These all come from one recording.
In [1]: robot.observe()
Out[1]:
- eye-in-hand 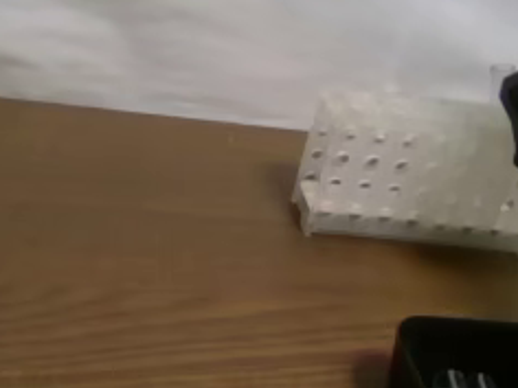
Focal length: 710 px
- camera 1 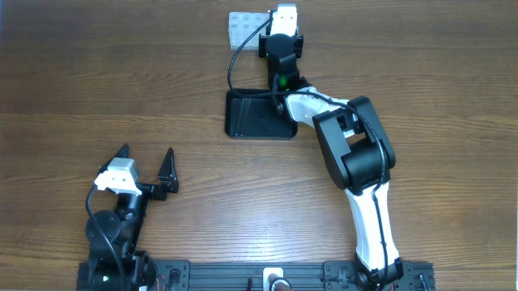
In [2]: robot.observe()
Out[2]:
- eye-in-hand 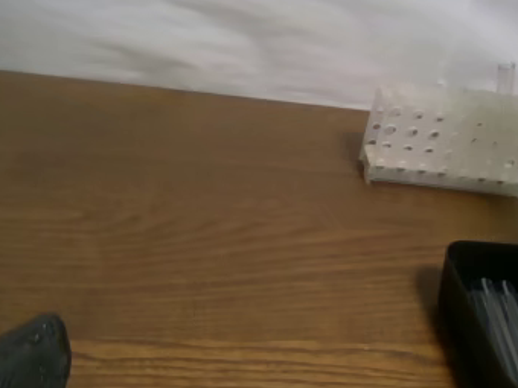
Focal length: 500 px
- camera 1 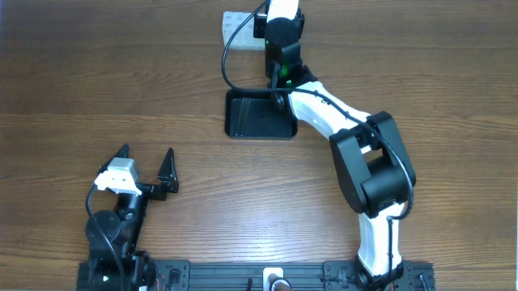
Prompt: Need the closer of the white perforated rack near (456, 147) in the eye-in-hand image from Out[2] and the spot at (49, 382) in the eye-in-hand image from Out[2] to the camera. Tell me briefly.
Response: Looks like the spot at (49, 382) in the eye-in-hand image from Out[2].

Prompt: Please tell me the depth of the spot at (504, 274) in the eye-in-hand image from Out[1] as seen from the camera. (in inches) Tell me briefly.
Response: Around 20.6 inches.

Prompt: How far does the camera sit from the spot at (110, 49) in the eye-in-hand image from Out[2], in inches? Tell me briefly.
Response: Maybe 23.7 inches.

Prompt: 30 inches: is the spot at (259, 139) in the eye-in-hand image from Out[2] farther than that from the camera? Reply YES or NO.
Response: NO

